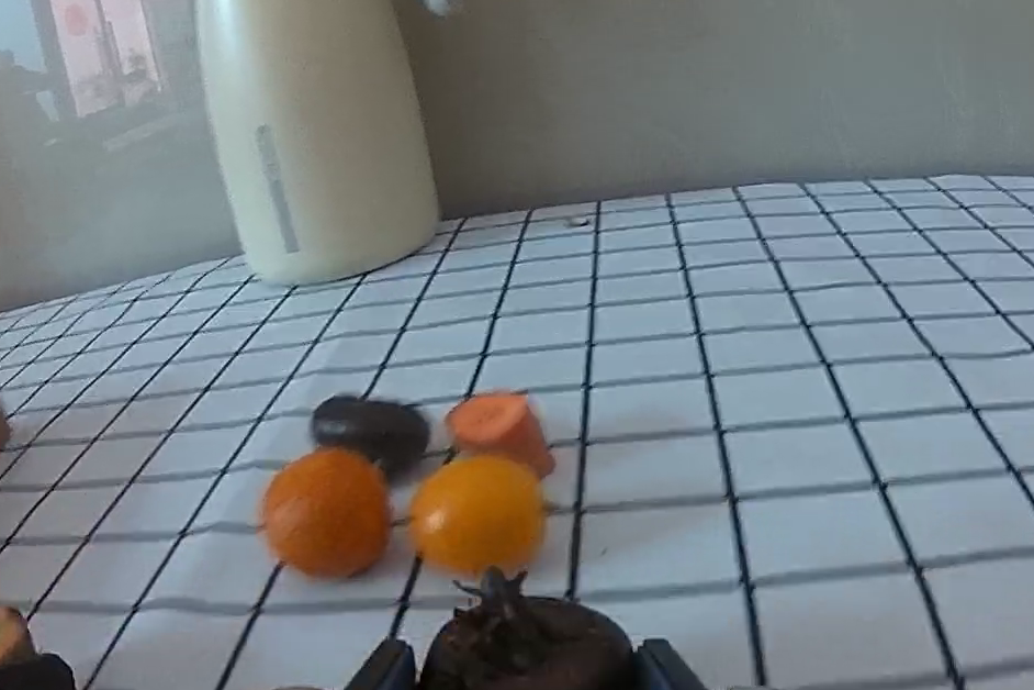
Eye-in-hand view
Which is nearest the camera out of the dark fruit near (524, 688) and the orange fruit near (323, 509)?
dark fruit

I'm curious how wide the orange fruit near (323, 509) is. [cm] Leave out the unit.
3.7

